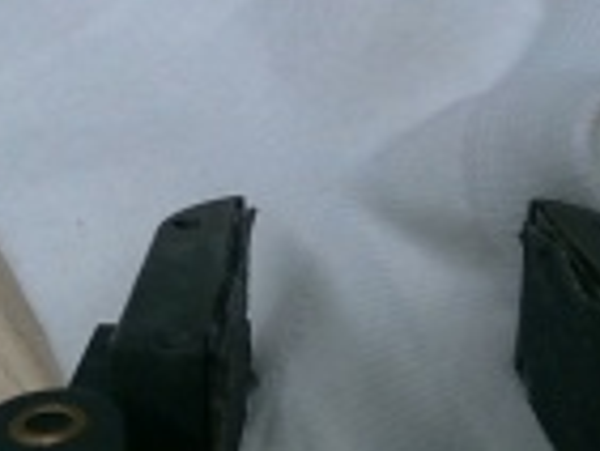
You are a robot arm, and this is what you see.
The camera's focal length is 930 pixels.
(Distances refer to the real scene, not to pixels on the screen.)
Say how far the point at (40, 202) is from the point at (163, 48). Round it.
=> about 3 centimeters
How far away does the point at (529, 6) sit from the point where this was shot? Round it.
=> about 11 centimeters
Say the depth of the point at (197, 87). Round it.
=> about 12 centimeters
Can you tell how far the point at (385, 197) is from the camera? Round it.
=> about 10 centimeters
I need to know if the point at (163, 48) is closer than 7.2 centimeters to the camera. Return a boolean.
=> false
